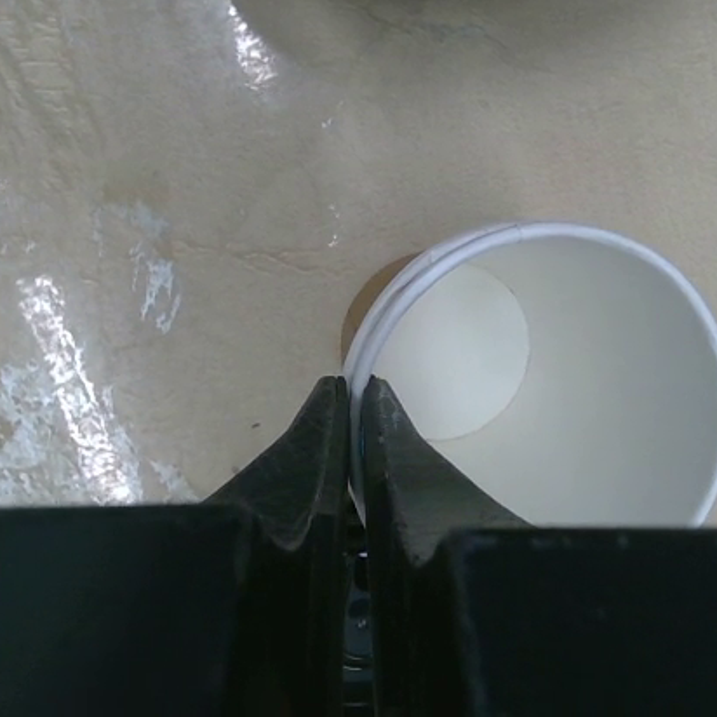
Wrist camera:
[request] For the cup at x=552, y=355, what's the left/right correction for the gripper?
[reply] 5.9 centimeters right, more or less.
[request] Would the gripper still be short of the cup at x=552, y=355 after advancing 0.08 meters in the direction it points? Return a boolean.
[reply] False
